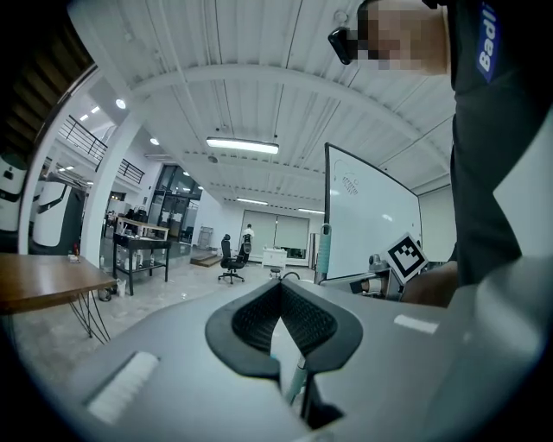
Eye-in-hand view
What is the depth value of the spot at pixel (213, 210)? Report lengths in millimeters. 4792
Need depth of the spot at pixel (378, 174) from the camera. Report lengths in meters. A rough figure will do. 0.72
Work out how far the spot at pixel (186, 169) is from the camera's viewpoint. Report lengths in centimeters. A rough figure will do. 285
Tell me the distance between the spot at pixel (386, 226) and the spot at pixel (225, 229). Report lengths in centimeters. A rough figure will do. 498
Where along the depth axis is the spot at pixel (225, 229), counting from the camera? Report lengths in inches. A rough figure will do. 190
